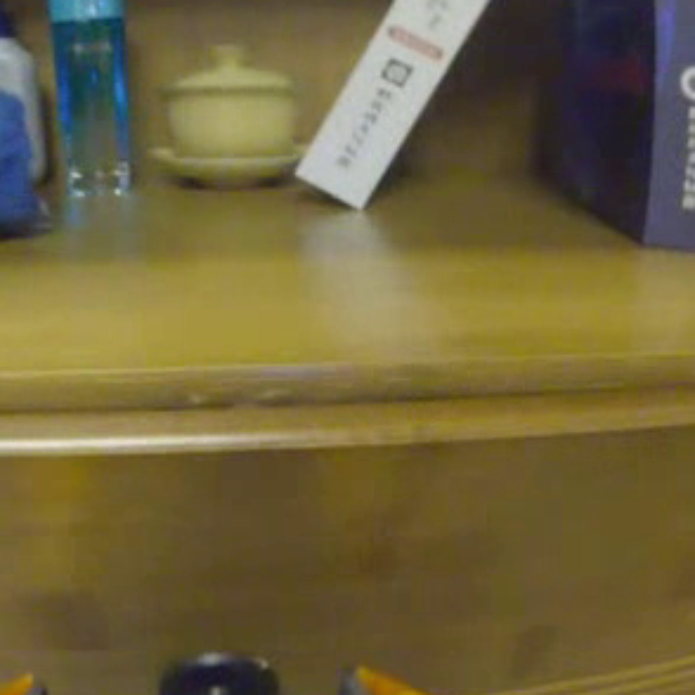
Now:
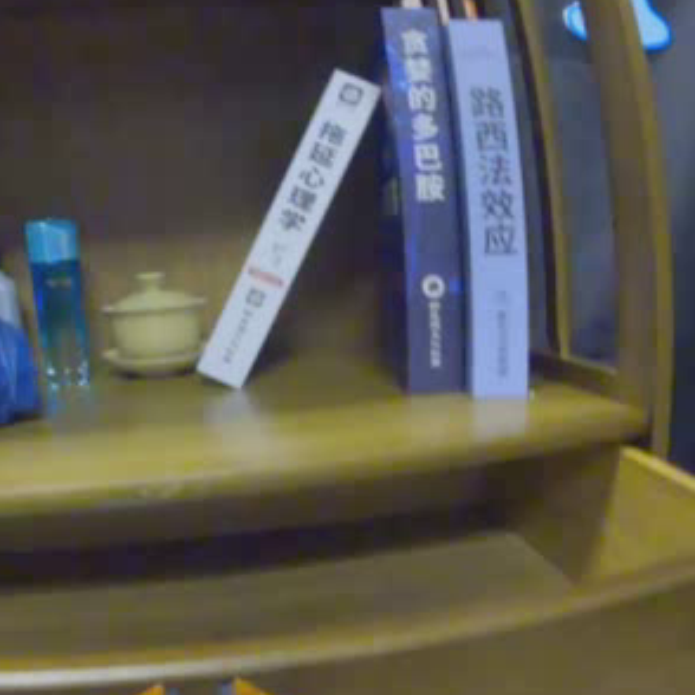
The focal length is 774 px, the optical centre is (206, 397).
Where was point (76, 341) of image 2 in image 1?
[114, 134]
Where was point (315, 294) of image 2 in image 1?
[455, 99]
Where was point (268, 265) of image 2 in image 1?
[419, 27]
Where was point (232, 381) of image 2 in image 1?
[350, 197]
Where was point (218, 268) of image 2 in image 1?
[326, 47]
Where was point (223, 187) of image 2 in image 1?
out of view
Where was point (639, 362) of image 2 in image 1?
out of view
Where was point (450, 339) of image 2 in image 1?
out of view
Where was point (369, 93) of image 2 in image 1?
out of view
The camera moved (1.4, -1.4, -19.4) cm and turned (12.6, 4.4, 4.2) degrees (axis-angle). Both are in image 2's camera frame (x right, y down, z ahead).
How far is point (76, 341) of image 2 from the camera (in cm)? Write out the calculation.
Match in image 1: (114, 134)
Lens distortion: too large to triangulate
Depth by eye: about 60.8 cm
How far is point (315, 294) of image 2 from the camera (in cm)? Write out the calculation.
Match in image 1: (455, 99)
Lens distortion: too large to triangulate
Depth by eye: about 67.5 cm
